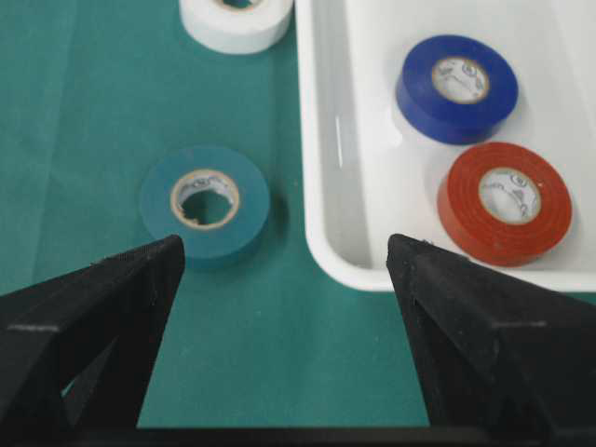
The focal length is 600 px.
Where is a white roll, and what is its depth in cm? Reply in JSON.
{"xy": [237, 17], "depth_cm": 38.8}
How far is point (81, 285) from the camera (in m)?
0.111
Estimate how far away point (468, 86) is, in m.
0.391
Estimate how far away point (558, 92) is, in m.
0.412
